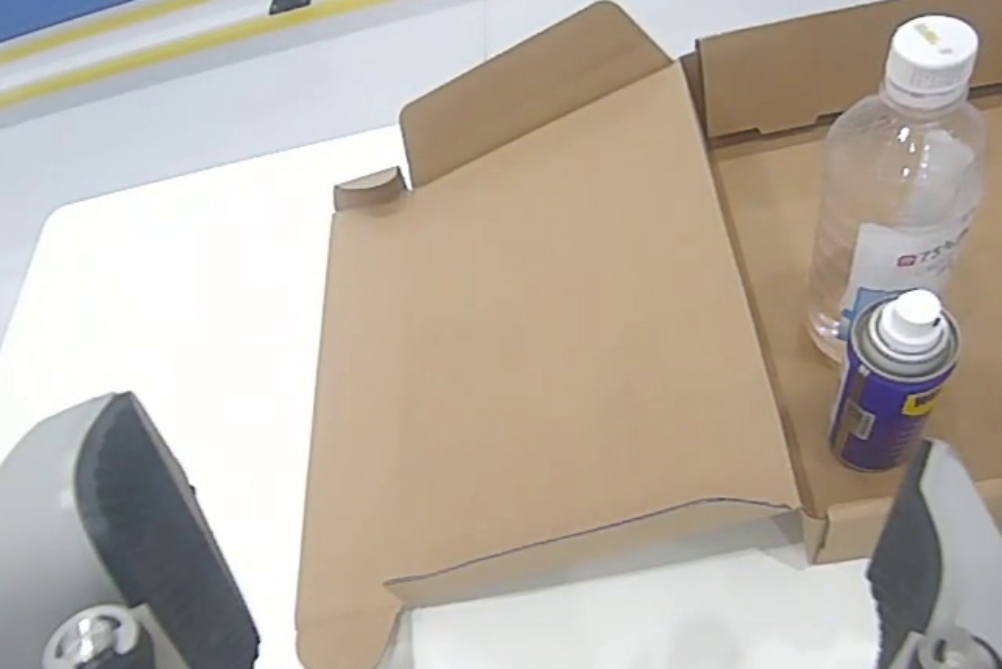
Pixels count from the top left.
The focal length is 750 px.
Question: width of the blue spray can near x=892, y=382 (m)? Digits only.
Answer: 0.040

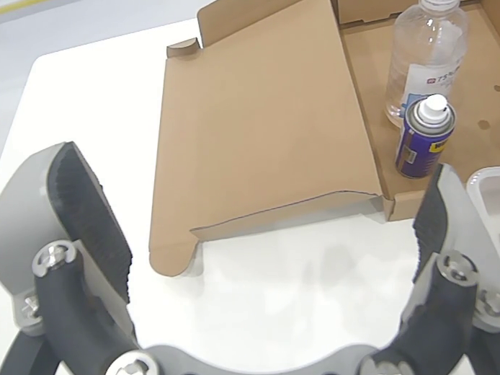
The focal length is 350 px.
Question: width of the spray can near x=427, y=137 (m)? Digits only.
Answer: 0.039

